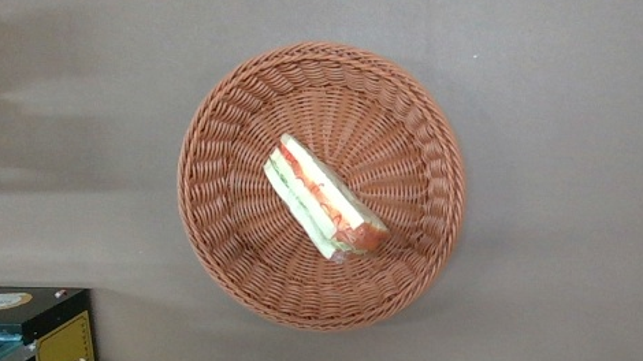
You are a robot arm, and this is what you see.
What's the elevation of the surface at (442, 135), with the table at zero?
0.055 m.
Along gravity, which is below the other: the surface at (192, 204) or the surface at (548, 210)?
The surface at (548, 210).
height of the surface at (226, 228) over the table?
0.018 m.
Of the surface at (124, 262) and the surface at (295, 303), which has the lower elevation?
The surface at (124, 262).
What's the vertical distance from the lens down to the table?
0.590 m.
